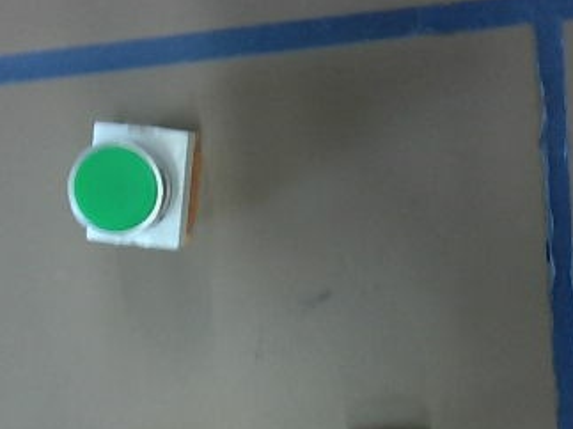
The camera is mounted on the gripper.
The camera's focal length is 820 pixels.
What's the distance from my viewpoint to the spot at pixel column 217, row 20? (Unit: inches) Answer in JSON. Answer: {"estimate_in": 11.5}
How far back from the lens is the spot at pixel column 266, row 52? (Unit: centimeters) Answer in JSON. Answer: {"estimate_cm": 29.3}
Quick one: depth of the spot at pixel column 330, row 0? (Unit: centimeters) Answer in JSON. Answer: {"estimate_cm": 29.0}
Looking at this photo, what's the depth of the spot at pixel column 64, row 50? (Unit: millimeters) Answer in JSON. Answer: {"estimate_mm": 296}
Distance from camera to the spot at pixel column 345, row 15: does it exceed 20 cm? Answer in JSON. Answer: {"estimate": true}
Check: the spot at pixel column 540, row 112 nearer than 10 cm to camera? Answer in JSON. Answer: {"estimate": false}
